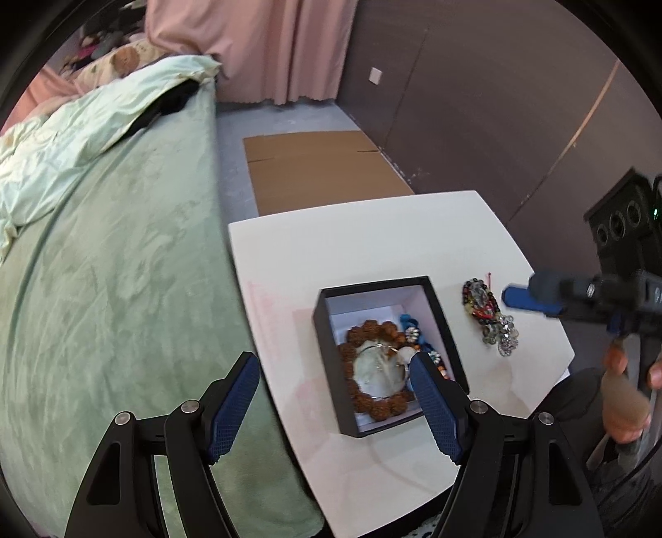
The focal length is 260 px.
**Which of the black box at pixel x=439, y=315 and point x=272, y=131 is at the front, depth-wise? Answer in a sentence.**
Measured from the camera, the closer of the black box at pixel x=439, y=315 and point x=272, y=131 is the black box at pixel x=439, y=315.

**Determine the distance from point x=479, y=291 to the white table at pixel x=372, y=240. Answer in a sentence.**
Point x=479, y=291 and the white table at pixel x=372, y=240 are 0.155 m apart.

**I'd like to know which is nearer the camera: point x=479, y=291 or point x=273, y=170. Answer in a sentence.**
Between point x=479, y=291 and point x=273, y=170, the one more in the foreground is point x=479, y=291.

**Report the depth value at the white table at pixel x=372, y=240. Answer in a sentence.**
The white table at pixel x=372, y=240 sits 0.311 m from the camera.

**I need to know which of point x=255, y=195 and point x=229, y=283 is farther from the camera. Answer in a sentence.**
Measured from the camera, the farther of point x=255, y=195 and point x=229, y=283 is point x=255, y=195.

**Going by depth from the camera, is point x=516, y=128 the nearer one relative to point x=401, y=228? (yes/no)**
no

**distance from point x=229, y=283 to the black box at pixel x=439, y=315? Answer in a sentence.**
The distance of point x=229, y=283 from the black box at pixel x=439, y=315 is about 0.212 m.

